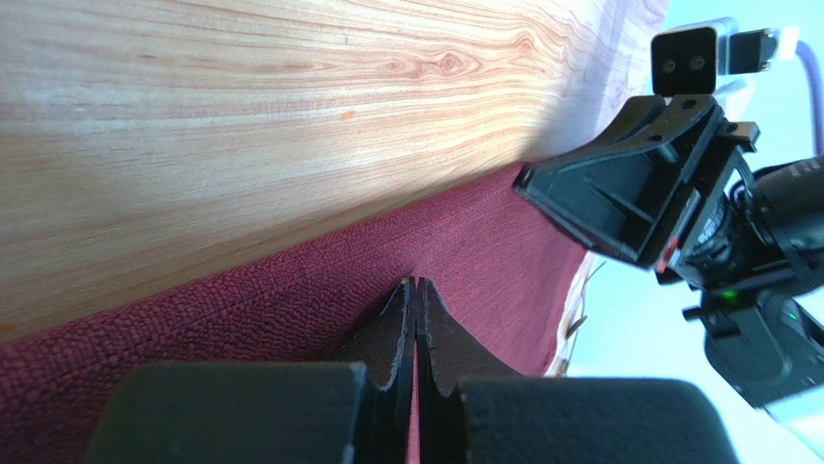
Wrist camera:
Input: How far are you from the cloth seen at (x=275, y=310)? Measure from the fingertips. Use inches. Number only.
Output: 2.4
